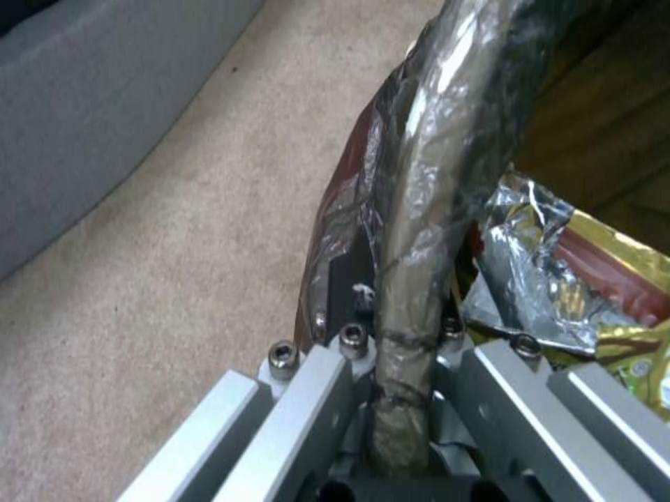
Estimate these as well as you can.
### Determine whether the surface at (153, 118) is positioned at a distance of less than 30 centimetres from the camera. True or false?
false

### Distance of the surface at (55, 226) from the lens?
The camera is 42.4 centimetres from the surface at (55, 226).

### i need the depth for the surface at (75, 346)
About 37.0 centimetres from the camera.

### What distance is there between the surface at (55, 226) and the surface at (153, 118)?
17.2 centimetres or so.

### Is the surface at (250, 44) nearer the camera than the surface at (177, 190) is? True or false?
false

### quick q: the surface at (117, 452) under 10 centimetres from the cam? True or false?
false

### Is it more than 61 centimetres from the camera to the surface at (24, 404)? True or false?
false

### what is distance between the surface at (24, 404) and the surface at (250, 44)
56.1 centimetres

